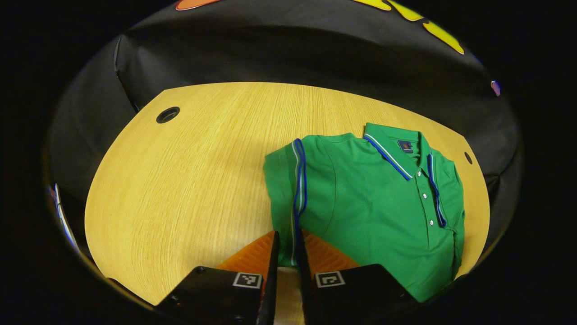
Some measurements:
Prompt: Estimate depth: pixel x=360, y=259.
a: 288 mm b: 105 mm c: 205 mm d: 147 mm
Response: b: 105 mm

